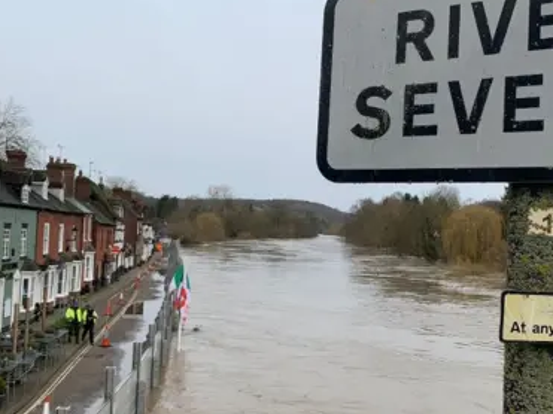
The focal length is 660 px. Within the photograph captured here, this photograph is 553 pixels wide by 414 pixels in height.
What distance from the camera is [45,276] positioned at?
26169 mm

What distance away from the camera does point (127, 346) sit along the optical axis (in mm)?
20891

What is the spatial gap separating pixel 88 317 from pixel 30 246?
5.73 meters

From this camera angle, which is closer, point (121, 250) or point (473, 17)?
point (473, 17)

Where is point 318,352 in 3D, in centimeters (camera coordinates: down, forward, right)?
(470, 2119, 135)

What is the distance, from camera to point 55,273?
28.3 metres

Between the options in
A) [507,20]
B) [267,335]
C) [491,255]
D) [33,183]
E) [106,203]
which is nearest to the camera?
[507,20]

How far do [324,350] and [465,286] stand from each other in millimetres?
28072

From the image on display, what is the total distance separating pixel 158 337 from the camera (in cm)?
1696

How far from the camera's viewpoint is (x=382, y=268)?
66.5 m

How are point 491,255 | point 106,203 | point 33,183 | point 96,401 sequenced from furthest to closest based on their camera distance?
point 491,255
point 106,203
point 33,183
point 96,401

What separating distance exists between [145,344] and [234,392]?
2436 mm

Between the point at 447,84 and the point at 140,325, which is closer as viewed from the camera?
the point at 447,84

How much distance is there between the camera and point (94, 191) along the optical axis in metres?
42.2

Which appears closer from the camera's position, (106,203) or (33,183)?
(33,183)

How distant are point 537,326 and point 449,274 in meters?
59.6

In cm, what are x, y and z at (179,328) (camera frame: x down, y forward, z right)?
(362, 1980, -287)

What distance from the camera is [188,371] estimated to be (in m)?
17.8

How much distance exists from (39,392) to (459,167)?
14.7 meters

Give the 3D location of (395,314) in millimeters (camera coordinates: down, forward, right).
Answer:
(5104, 30791, 5632)

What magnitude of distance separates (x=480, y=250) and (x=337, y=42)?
66785 millimetres

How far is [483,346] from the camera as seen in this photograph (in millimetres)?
22635

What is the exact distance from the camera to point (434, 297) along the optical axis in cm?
3941
